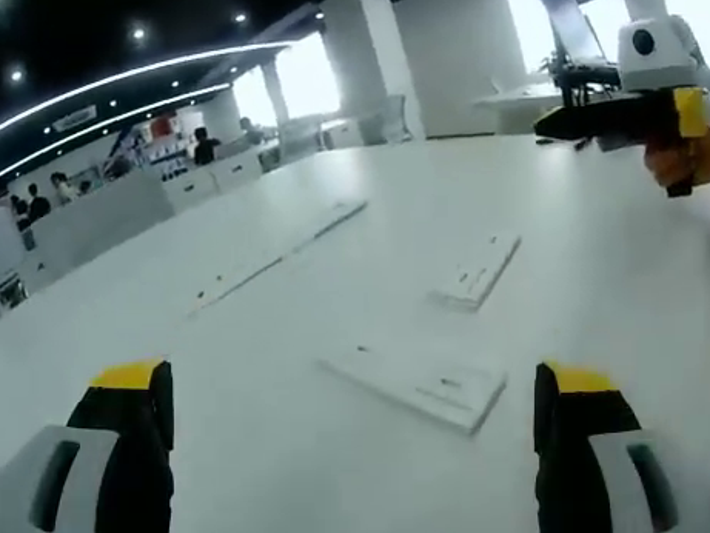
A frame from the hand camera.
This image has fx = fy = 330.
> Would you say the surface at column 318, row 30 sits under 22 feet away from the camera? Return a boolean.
True
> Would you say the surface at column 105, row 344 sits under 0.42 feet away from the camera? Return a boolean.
False
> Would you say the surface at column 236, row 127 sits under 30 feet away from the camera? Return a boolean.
True
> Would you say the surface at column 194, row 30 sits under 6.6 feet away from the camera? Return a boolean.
False
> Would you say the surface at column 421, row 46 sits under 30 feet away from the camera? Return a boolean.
True
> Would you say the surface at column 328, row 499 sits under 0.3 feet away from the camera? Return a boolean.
False
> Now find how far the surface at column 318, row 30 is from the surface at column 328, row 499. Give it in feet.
19.1
